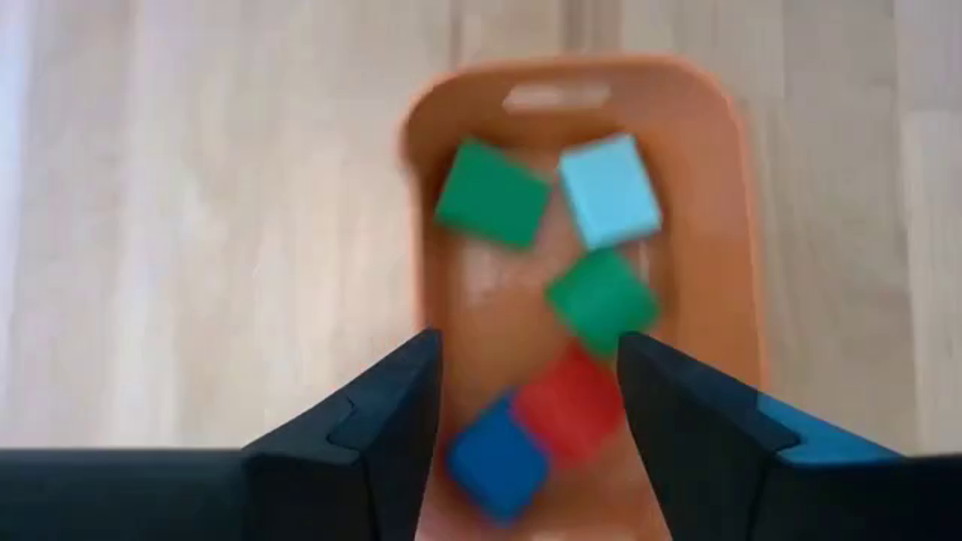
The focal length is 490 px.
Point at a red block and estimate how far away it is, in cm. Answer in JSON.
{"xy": [568, 406], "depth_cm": 16.1}
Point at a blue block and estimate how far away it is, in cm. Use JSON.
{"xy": [606, 181], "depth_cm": 17.7}
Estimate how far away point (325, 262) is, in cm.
19.8
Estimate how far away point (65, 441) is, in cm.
19.2
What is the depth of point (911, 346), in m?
0.192
